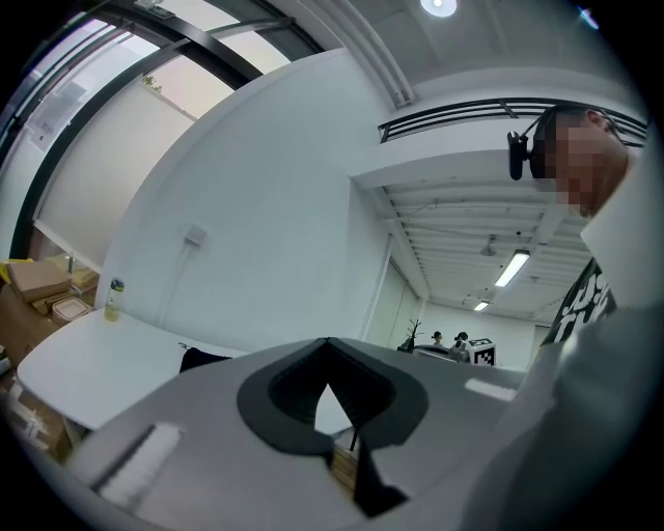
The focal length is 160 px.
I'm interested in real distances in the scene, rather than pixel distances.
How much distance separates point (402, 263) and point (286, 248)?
2597 mm

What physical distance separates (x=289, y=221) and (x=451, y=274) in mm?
3646

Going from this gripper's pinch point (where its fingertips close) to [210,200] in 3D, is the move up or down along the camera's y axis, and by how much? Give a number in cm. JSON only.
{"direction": "up", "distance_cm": 37.1}

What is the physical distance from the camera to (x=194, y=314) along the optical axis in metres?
0.650

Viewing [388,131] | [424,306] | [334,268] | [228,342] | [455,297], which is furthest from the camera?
[424,306]

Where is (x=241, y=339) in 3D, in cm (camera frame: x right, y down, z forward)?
(-54.6, 48.9, 84.1)

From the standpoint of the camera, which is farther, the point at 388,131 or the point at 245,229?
the point at 388,131

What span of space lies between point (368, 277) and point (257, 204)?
1486 millimetres

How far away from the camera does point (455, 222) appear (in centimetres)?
167.6

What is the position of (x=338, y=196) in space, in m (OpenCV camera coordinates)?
(0.089, -0.594, 1.364)

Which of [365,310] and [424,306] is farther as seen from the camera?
[424,306]

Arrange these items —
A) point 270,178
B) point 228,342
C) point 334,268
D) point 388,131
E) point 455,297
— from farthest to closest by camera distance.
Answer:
point 455,297
point 388,131
point 334,268
point 270,178
point 228,342

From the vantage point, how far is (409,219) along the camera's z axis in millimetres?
2061

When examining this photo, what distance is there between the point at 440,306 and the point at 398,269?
11.011 ft

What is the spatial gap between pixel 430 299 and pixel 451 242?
12.640ft

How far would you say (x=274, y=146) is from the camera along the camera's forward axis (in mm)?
876

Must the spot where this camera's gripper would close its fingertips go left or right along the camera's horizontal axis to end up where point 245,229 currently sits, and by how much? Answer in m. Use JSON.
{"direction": "left", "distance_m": 0.489}

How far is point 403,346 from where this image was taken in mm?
3063

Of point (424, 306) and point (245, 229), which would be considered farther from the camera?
point (424, 306)

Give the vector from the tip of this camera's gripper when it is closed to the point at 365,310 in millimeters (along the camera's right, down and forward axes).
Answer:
(465, 582, 1823)

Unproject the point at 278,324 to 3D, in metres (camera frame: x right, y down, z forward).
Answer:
(-0.357, 0.446, 1.038)

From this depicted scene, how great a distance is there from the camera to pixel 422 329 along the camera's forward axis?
4732 millimetres

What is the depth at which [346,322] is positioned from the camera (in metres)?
1.630

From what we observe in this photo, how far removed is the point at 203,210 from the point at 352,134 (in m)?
1.633

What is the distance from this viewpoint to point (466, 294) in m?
3.637

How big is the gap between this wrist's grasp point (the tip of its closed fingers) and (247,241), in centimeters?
89.7

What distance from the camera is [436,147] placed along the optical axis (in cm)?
92.7
